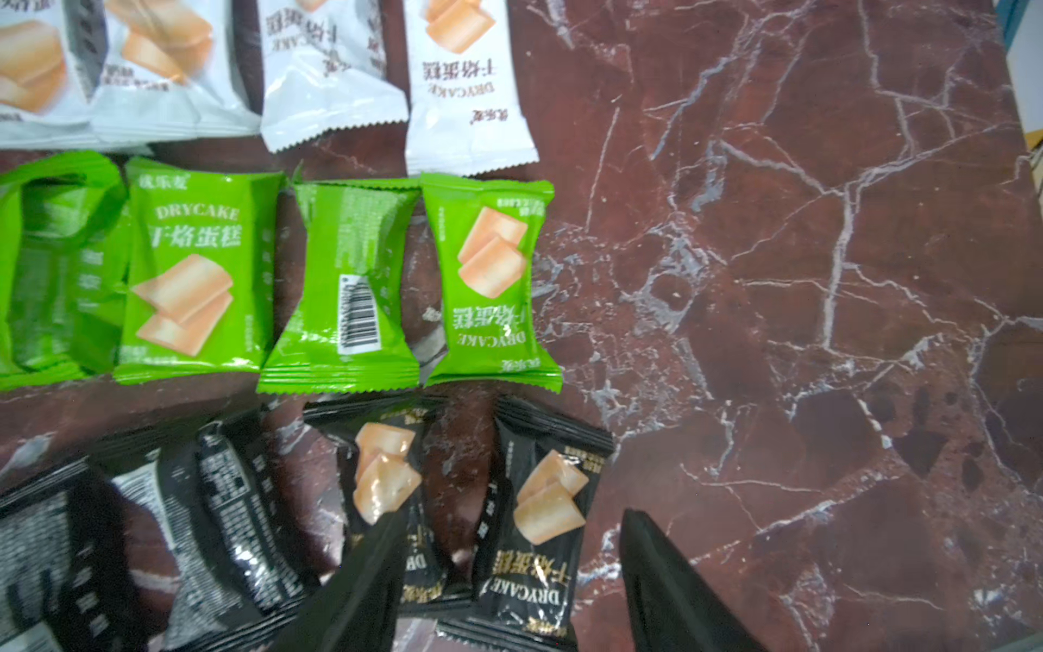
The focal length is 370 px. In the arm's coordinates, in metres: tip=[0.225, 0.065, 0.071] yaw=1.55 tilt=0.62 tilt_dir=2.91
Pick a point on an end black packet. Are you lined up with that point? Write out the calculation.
End black packet: at (541, 520)
Where the gripper would land if lowered straight down: (494, 475)
Offset right in the image ~ 0.018 m
Offset up in the image ~ -0.015 m
Image right, in the arm's axes = (cos(yaw), sin(yaw)) = (cos(1.55), sin(1.55)) = (0.021, 1.000)
Image up, in the arm's axes = (-sin(yaw), cos(yaw)) = (-1.000, 0.021)
Move = offset right * image right + offset up * image up = 0.018 * (0.021, 1.000) + (-0.015) * (-1.000, 0.021) = (0.015, 0.018) m
New position = tip + move = (0.225, 0.065) + (0.015, 0.018) = (0.240, 0.083) m
Distance to move = sqrt(0.015**2 + 0.018**2) = 0.023 m
Lined up (within 0.02 m)? 0.023 >= 0.02, so no
